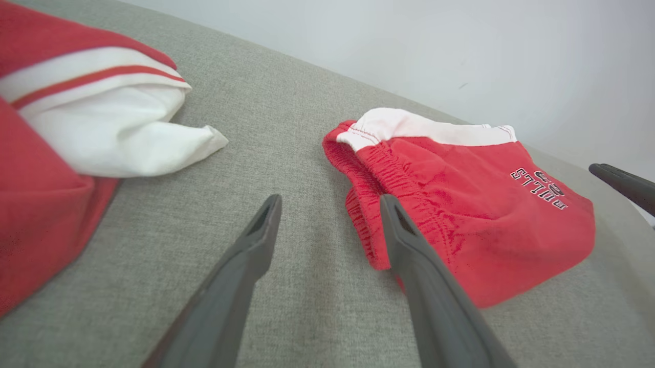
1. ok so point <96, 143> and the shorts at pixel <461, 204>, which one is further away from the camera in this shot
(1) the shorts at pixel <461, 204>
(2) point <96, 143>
(1)
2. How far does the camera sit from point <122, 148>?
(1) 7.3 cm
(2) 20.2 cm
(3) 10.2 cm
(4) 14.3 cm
(3)
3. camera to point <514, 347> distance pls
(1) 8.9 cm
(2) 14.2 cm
(2)
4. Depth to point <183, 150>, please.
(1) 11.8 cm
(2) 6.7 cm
(1)
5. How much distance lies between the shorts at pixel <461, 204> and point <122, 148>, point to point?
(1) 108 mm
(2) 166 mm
(2)
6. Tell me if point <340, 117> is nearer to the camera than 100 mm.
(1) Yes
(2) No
(2)
